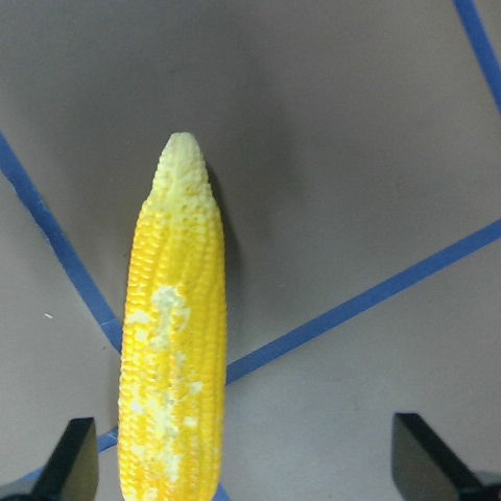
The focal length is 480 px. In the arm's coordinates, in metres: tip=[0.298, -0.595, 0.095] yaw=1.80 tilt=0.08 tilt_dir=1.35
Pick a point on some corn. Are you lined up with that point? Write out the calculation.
Corn: pixel (174, 344)
Where the gripper would land: (221, 358)
Gap right in the picture ≈ -0.021 m
Gap up in the picture ≈ 0.009 m
Picture right, in the arm's axes = (cos(yaw), sin(yaw)) = (cos(1.80), sin(1.80)) = (-0.227, 0.974)
Picture up, in the arm's axes = (-sin(yaw), cos(yaw)) = (-0.974, -0.227)
Move = gap right × picture right + gap up × picture up = -0.021 × (-0.227, 0.974) + 0.009 × (-0.974, -0.227) = (-0.004, -0.022) m
Goal = tip + move = (0.298, -0.595) + (-0.004, -0.022) = (0.294, -0.617) m
Length of the move = √((-0.004)² + (-0.022)²) = 0.022 m
Lined up (within 0.02 m)? 0.022 ≥ 0.02, so no
